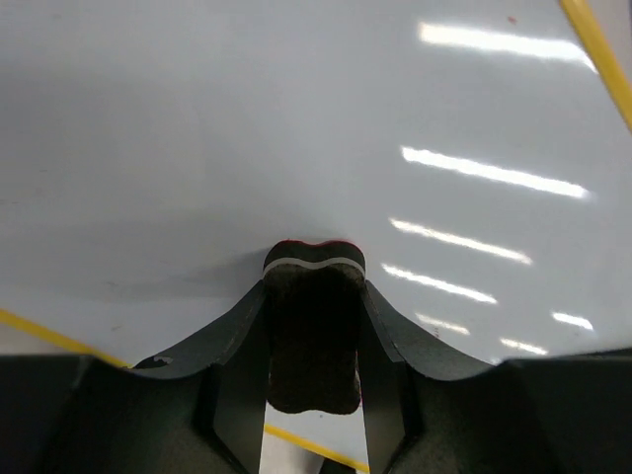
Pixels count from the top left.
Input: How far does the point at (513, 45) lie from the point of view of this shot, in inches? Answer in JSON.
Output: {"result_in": 4.1}
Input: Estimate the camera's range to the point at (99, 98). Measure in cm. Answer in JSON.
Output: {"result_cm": 10.0}
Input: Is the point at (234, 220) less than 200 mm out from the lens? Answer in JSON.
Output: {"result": true}
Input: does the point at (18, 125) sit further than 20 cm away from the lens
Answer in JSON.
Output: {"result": false}
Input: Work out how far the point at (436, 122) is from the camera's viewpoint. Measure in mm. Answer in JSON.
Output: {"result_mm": 114}
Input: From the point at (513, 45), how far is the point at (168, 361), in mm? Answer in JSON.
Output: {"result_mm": 116}
